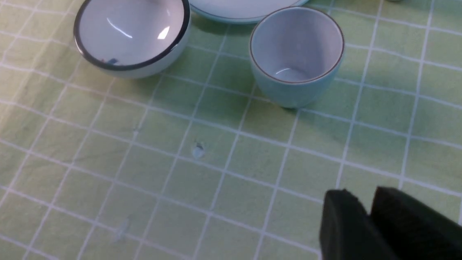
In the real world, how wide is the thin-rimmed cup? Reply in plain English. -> The thin-rimmed cup is roughly 7.3 centimeters across.
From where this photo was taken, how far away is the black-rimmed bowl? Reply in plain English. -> The estimated depth of the black-rimmed bowl from the camera is 38.4 centimeters.
